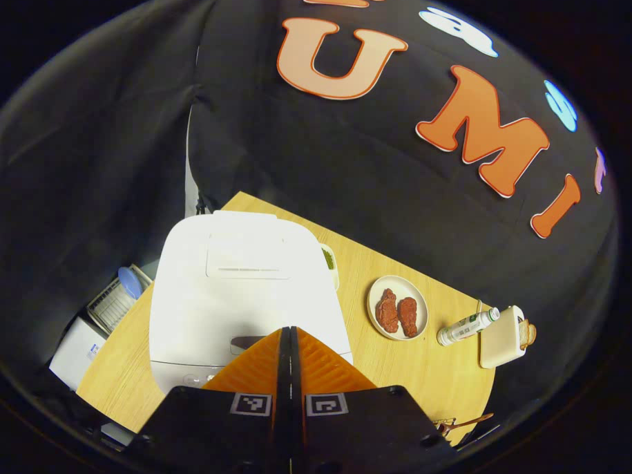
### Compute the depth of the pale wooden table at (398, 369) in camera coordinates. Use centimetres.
40.8

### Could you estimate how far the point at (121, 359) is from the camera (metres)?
0.218

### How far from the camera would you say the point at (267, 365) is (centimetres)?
9.3

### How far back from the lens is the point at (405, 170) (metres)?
0.533

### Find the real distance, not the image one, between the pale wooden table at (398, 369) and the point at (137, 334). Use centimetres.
56.7

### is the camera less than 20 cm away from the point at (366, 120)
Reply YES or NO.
NO

